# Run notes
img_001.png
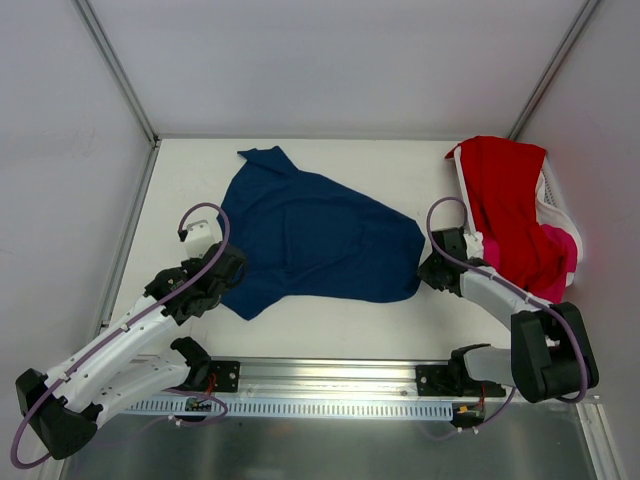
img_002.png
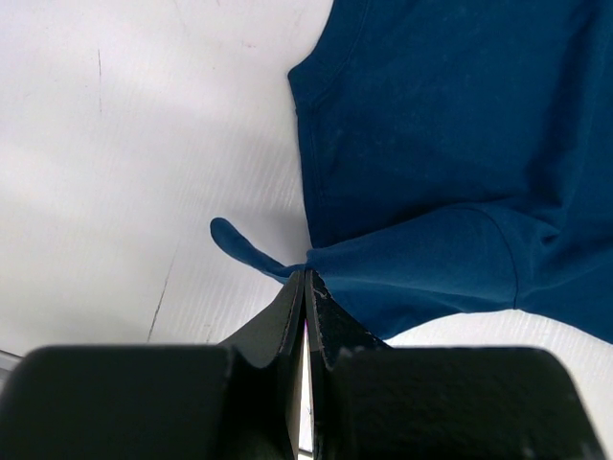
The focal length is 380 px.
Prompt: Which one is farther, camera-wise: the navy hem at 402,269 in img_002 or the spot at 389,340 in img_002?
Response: The spot at 389,340 in img_002

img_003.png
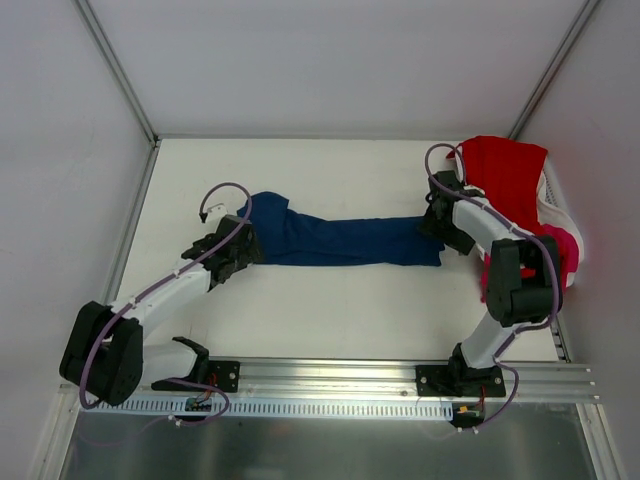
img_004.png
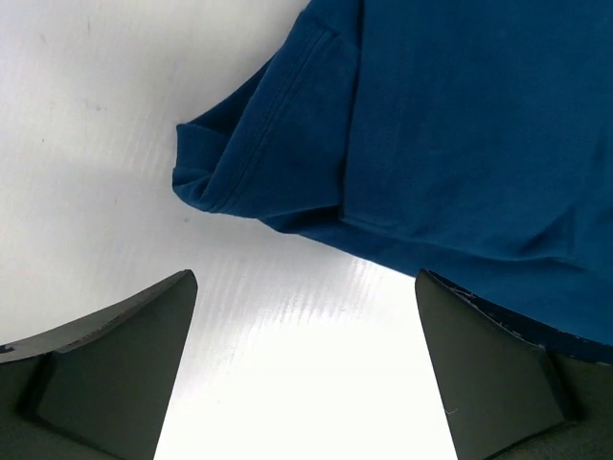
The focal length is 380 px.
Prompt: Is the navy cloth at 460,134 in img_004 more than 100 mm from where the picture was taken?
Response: Yes

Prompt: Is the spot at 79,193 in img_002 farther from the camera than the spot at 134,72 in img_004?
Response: Yes

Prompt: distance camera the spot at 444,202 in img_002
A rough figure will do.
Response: 268 mm

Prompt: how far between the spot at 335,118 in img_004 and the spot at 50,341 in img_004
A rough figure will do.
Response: 137 mm

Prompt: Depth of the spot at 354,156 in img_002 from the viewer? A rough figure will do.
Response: 265 mm

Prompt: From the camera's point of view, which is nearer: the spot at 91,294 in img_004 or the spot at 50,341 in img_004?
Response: The spot at 50,341 in img_004

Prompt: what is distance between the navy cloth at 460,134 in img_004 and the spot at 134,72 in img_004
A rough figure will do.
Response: 158 mm

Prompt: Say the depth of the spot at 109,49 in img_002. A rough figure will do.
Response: 259 mm

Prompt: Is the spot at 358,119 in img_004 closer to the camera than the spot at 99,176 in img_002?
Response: Yes

